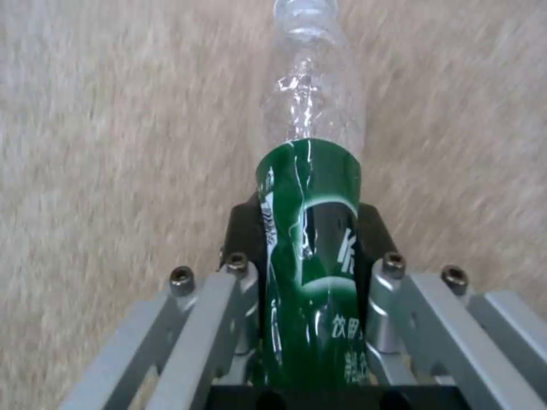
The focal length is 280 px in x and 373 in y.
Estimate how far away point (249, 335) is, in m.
0.091
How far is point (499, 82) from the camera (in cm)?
17.0
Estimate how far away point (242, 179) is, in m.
0.170
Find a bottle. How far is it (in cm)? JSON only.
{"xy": [293, 150], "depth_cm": 10.6}
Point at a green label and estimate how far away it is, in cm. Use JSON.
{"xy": [308, 178], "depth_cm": 10.2}
